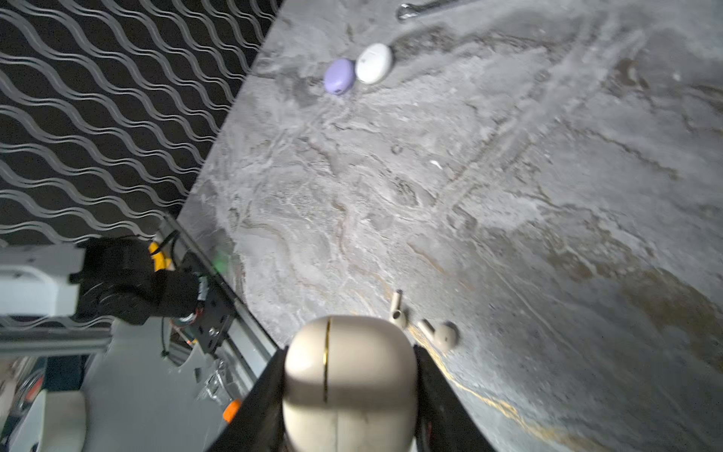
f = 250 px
Compared with the point at (358, 18), is the point at (542, 229) closer to the camera?
=> yes
Not the pixel distance, the real one: how far is the point at (255, 236) from the point at (610, 263), in cm?
=> 37.8
What's the distance from my viewpoint to the point at (249, 127), in cm?
=> 50.0
Is the point at (255, 236) less than 91 cm out from the lens?
=> yes
Please tell me the depth of the point at (610, 263) as seen from the camera. Measure in cm.
=> 15.9
For the point at (96, 321) and the point at (587, 304), which is farther from the camera?
=> point at (96, 321)
